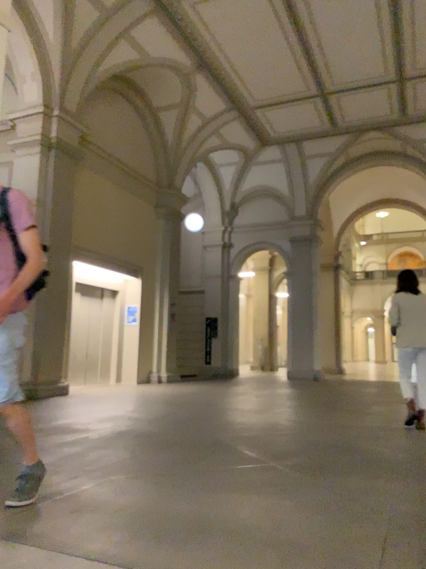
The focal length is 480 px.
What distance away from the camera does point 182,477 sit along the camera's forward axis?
289 cm

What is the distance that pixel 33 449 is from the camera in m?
2.50

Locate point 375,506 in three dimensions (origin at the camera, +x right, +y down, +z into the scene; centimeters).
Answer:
(82, 114, 244)

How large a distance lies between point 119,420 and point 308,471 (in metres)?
2.31

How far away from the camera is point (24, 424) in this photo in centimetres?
239

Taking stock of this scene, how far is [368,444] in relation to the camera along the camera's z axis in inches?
154

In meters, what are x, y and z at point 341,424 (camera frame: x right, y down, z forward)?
(1.27, 1.41, 4.75)

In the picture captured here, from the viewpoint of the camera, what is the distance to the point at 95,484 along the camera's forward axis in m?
2.72

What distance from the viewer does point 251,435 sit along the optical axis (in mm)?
4211

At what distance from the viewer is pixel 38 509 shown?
7.61 ft

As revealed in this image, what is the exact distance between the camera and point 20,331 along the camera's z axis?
227 centimetres

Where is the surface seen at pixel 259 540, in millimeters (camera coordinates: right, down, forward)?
(191, 1075, 1999)

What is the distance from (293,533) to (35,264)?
67.6 inches

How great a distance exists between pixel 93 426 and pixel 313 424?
83.8 inches

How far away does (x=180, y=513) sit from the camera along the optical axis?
2.29m
